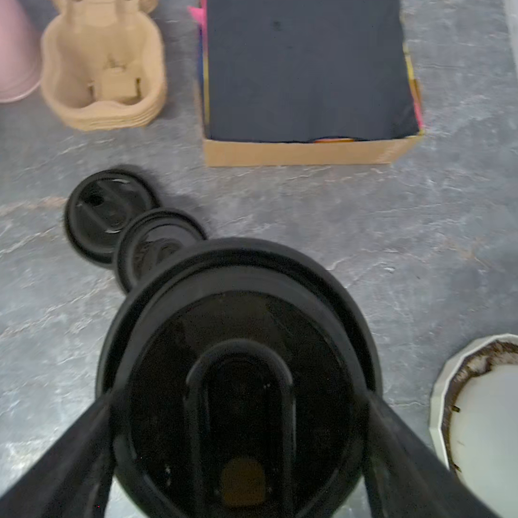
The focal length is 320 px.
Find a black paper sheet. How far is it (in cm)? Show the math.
Location: (303, 44)
Edge pixels: (208, 48), (402, 48)
Size in the image = 402 - 208 = 194 px
Physical size ≈ 19.2 cm
Distance from the camera = focal length × physical size / size in the image = 320 × 19.2 / 194 = 31.7 cm
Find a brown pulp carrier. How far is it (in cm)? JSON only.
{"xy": [103, 64], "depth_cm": 32.4}
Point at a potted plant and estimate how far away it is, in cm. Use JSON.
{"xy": [515, 423], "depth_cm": 24.4}
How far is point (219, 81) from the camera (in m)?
0.304
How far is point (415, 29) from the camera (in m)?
0.394
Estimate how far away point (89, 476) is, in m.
0.078
